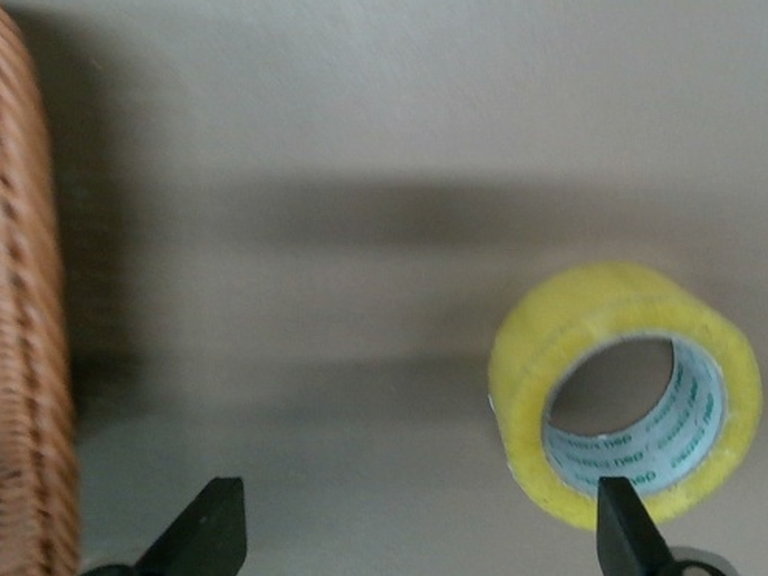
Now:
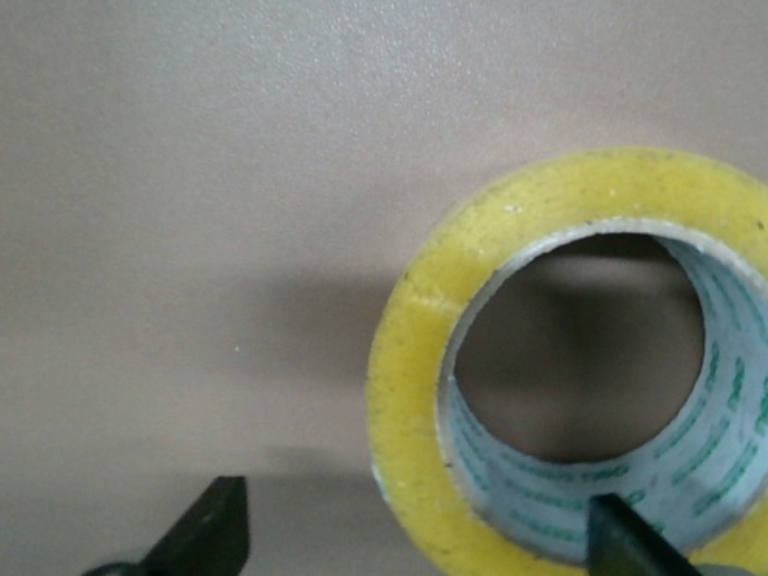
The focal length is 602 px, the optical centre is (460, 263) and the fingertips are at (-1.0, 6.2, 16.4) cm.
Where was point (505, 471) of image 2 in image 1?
[567, 450]
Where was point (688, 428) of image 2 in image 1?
[665, 412]
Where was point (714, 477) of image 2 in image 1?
[682, 445]
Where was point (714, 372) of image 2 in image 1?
[679, 381]
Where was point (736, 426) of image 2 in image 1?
[693, 416]
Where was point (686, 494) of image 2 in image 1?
[667, 454]
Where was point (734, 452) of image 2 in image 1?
[692, 431]
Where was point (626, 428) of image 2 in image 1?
[628, 411]
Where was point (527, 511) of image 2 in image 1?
[582, 472]
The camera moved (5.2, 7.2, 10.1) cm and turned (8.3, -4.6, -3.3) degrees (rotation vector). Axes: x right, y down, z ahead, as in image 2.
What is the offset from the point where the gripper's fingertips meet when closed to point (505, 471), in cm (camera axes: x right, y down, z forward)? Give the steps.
Same point in image 1: (567, 450)
Lens distortion: small
With the camera's turn undone = (567, 450) rotated by (-8.3, 4.6, 3.3) degrees = (611, 563)
Parallax in x = 611 - 505 = 106 px
Pixels from centre = 611 - 460 = 151 px
Depth = (focal length · move right - pixels from centre · move ahead) / parallax = (602 · 5.2 - 151 · 10.1) / 106 = (3130.4 - 1525.1) / 106 = 1605.3 / 106 = 15.1 cm
Right of the camera = (x - centre x) · depth / focal length = (505 - 460) · 15.1 / 602 = 1.1 cm
Down from the camera = (y - centre y) · depth / focal length = (471 - 263) · 15.1 / 602 = 5.2 cm
From the fingertips = (right, down, depth) - fingertips = (1.1, 5.2, 15.1) - (-1.0, 6.2, 16.4) = (2.1, -1.0, -1.3) cm
Between the fingers? maybe
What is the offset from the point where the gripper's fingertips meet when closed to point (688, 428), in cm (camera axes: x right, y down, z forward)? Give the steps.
Same point in image 1: (665, 412)
Lens distortion: small
With the camera's turn undone = (665, 412) rotated by (-8.3, 4.6, 3.3) degrees = (720, 530)
Parallax in y = 530 - 428 = 102 px
Pixels from centre = 530 - 263 = 267 px
Depth = (focal length · move down - pixels from centre · move ahead) / parallax = (602 · 7.2 - 267 · 10.1) / 102 = (4334.4 - 2696.7) / 102 = 1637.7 / 102 = 16.1 cm
Right of the camera = (x - centre x) · depth / focal length = (688 - 460) · 16.1 / 602 = 6.1 cm
Down from the camera = (y - centre y) · depth / focal length = (428 - 263) · 16.1 / 602 = 4.4 cm
From the fingertips = (right, down, depth) - fingertips = (6.1, 4.4, 16.1) - (-1.0, 6.2, 16.4) = (7.1, -1.8, -0.3) cm
Between the fingers? no
